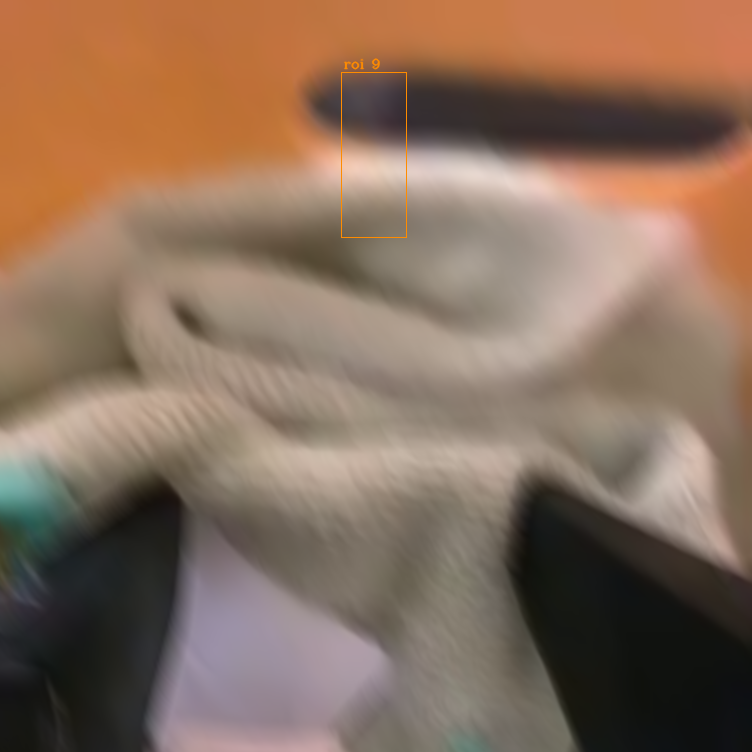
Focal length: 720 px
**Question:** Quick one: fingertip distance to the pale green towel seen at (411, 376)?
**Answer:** Around 23mm.

